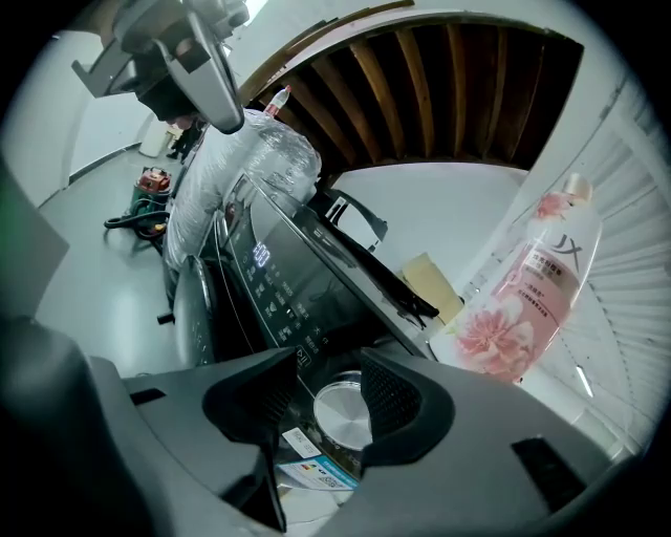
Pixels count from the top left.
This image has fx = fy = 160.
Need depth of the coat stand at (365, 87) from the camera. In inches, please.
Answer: I don't see any coat stand in this image.
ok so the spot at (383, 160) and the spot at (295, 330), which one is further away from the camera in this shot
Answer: the spot at (383, 160)
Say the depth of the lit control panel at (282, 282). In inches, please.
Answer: approximately 5.8 in
